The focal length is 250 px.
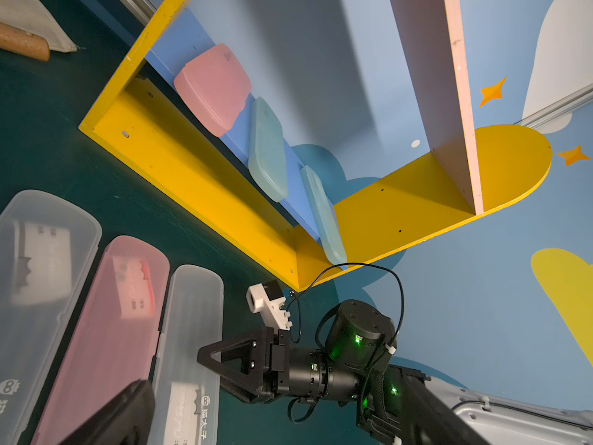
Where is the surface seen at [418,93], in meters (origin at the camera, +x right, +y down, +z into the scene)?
(0.223, -0.219, 0.498)

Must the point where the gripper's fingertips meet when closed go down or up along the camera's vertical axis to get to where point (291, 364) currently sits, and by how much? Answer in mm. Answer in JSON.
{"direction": "down", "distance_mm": 95}

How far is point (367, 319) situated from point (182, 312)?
227 mm

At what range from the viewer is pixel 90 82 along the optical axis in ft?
1.134

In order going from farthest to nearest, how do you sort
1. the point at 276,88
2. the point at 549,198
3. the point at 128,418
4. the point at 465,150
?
the point at 549,198 → the point at 276,88 → the point at 465,150 → the point at 128,418

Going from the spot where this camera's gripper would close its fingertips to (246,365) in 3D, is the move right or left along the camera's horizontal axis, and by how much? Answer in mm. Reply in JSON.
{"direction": "left", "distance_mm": 52}

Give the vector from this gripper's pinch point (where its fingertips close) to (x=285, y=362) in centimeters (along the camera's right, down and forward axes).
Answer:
(-0.6, 9.0, 17.9)

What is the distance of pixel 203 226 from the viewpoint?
421 millimetres

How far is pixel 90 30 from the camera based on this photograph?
1.275 ft

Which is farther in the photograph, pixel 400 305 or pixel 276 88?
pixel 400 305

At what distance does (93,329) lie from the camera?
0.216m

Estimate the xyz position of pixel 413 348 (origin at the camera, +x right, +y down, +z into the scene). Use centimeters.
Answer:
(35.0, 35.8, 75.7)

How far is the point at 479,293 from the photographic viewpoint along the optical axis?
2.393 ft

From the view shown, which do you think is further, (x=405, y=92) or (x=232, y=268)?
(x=405, y=92)

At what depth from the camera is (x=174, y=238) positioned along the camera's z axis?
35.8 centimetres

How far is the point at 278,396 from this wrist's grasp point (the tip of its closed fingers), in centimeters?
21.0

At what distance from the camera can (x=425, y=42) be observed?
361 mm

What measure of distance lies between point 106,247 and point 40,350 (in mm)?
109

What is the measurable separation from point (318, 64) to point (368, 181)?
423mm

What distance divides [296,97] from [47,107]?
1.555 ft

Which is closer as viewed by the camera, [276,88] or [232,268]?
[232,268]

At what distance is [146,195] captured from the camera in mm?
347

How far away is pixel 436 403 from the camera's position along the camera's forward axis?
0.232 feet

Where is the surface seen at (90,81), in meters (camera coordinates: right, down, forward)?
(-0.294, -0.187, 0.346)

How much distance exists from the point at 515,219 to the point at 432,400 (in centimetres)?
89.6

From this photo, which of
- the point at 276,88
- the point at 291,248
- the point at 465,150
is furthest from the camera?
the point at 291,248

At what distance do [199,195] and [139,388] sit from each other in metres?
0.394
